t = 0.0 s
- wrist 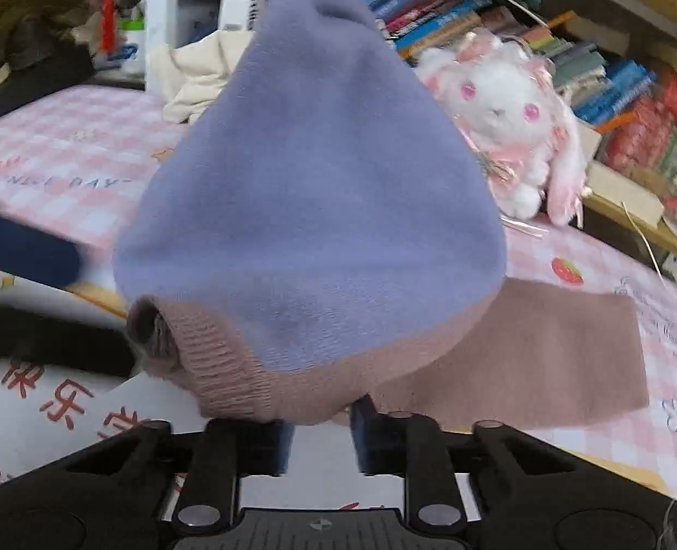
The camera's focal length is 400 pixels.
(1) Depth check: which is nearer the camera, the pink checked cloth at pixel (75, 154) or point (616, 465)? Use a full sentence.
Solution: In this photo, of the pink checked cloth at pixel (75, 154) and point (616, 465), the one closer to the camera is point (616, 465).
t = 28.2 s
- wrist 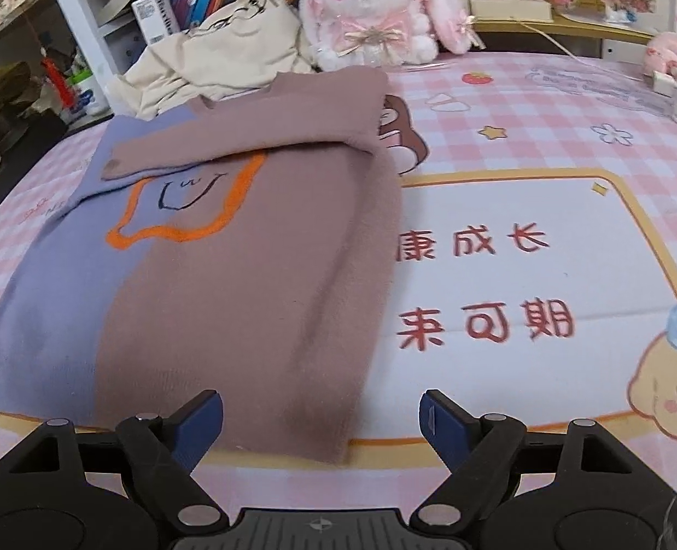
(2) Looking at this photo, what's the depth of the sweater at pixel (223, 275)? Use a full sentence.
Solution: The distance from the camera to the sweater at pixel (223, 275) is 26 cm.
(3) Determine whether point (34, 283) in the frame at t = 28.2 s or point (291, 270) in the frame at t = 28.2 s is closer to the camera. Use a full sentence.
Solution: Out of point (34, 283) in the frame at t = 28.2 s and point (291, 270) in the frame at t = 28.2 s, closest to the camera is point (291, 270) in the frame at t = 28.2 s.
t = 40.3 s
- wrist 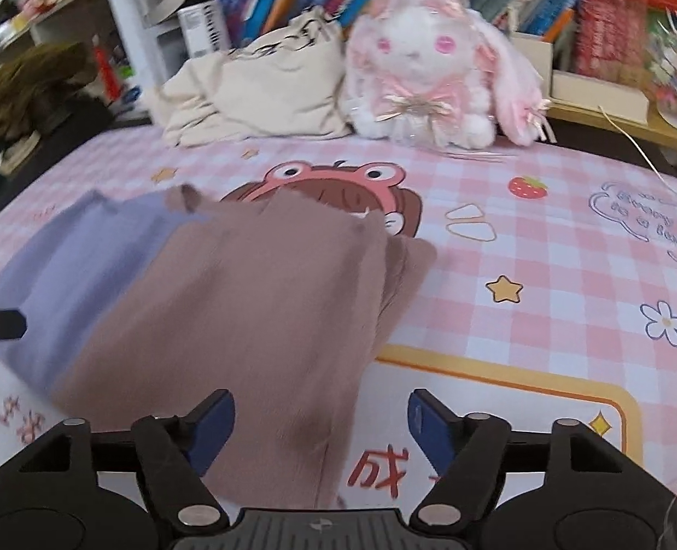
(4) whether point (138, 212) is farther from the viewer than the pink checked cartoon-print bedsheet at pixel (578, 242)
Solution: Yes.
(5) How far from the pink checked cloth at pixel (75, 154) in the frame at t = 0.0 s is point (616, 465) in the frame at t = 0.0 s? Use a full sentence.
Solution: Taking depth into account, point (616, 465) in the frame at t = 0.0 s and the pink checked cloth at pixel (75, 154) in the frame at t = 0.0 s are 55 cm apart.
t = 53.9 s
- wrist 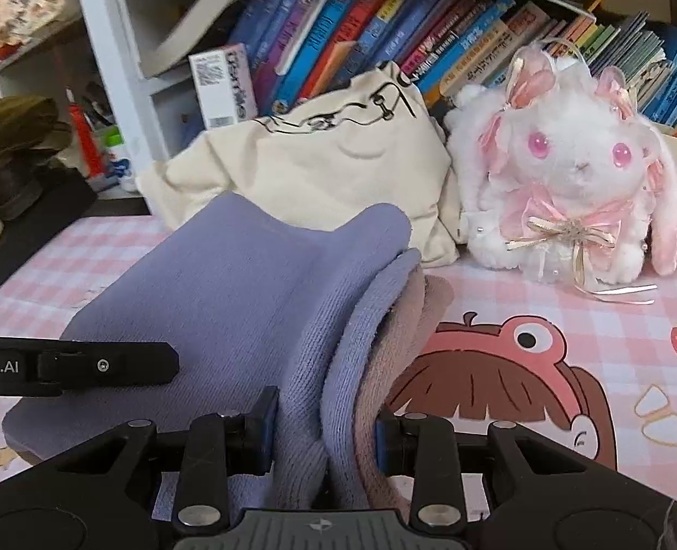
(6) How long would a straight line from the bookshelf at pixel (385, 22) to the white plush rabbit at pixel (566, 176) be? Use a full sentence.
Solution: The distance of the bookshelf at pixel (385, 22) from the white plush rabbit at pixel (566, 176) is about 24 cm.
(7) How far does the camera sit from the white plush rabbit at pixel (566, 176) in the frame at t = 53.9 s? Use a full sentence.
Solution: From where the picture was taken, the white plush rabbit at pixel (566, 176) in the frame at t = 53.9 s is about 24 cm away.
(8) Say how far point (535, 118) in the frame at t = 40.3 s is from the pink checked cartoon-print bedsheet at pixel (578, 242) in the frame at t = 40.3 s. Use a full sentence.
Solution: From point (535, 118) in the frame at t = 40.3 s to the pink checked cartoon-print bedsheet at pixel (578, 242) in the frame at t = 40.3 s it is 16 cm.
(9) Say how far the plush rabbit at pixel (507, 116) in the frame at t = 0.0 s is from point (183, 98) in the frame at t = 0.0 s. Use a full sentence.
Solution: In the real scene, the plush rabbit at pixel (507, 116) in the frame at t = 0.0 s and point (183, 98) in the frame at t = 0.0 s are separated by 36 cm, point to point.
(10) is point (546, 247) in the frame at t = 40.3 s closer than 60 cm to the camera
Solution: Yes.
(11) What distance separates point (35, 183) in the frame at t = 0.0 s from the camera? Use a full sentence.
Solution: In camera coordinates, point (35, 183) in the frame at t = 0.0 s has a depth of 30 cm.
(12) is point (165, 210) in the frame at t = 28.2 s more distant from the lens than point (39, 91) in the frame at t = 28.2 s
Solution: No.
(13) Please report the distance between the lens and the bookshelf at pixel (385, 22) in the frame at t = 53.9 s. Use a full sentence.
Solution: The photo places the bookshelf at pixel (385, 22) in the frame at t = 53.9 s at a depth of 35 cm.
